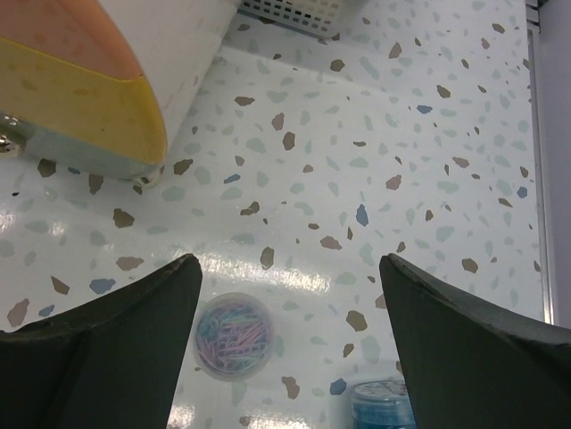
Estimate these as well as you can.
In three-dimensional space, how far apart are the surface at (349, 135) and the surface at (333, 243)? Report lengths in inches. Answer in JSON. Answer: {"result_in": 5}
Can you tell me which is farther away, the surface at (349, 135) or the surface at (22, 207)? Answer in JSON. Answer: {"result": "surface at (349, 135)"}
Can you tell how far the surface at (480, 377) is from the camera? Report lengths in inches. Answer in JSON. Answer: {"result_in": 3}
The surface at (400, 183) is how far from the surface at (417, 247)? Report lengths in inches. Answer in JSON. Answer: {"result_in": 3}
Range to the surface at (400, 183)? Report lengths in inches. Answer in JSON. Answer: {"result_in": 14}
